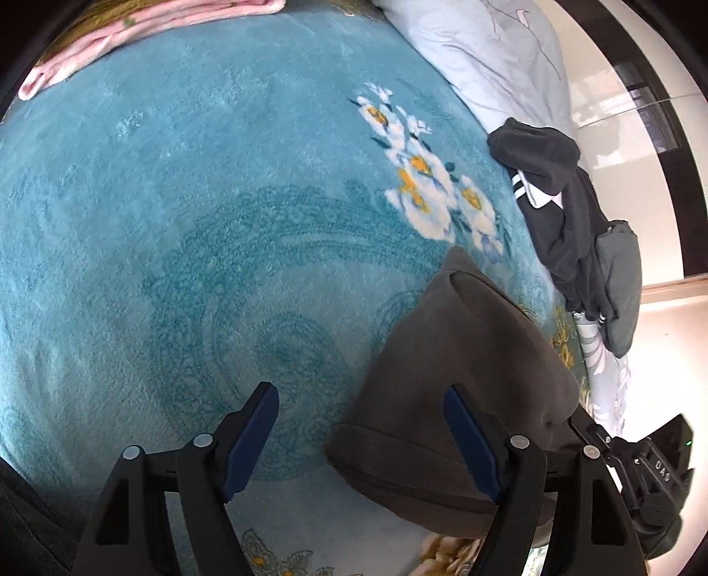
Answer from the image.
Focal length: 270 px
Can you tell how far the spot at <215, 265> is from the camera, in inches? Digits only.
Answer:
5.0
Can you tell how far the spot at <474, 445> is from the camera, in inches? Digits only.
Answer:
3.1
Can you tell how far the spot at <212, 437> is from the camera, in inches? Digits only.
Answer:
2.7
